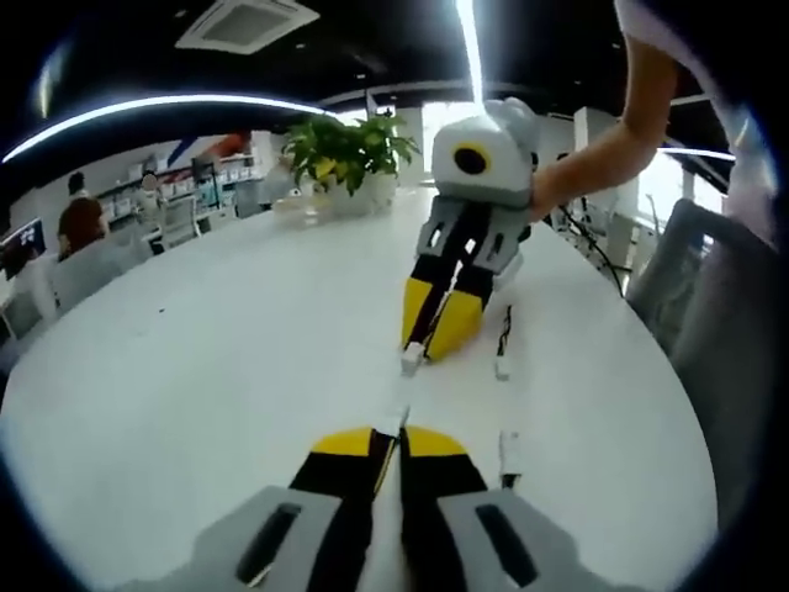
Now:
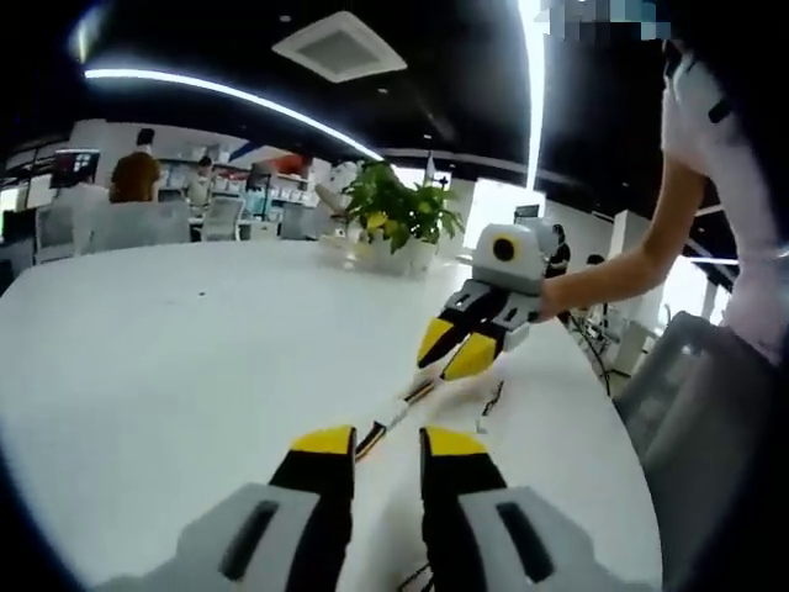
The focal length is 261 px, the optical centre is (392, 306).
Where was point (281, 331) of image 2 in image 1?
[250, 320]
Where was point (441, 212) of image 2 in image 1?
[393, 140]
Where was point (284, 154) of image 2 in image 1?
[221, 139]
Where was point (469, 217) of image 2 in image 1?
[423, 142]
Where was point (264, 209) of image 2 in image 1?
[217, 197]
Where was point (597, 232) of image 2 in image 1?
[558, 133]
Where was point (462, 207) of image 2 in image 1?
[413, 131]
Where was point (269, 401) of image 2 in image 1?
[251, 414]
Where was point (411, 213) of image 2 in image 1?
[360, 151]
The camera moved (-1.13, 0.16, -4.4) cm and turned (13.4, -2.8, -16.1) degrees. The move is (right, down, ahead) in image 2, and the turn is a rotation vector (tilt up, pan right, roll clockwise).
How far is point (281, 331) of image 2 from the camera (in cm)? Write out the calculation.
In image 1: (250, 320)
Lens distortion: too large to triangulate
Estimated depth ≈ 28.6 cm
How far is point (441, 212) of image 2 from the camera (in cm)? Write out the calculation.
In image 1: (393, 140)
Lens distortion: too large to triangulate
Estimated depth ≈ 72.2 cm
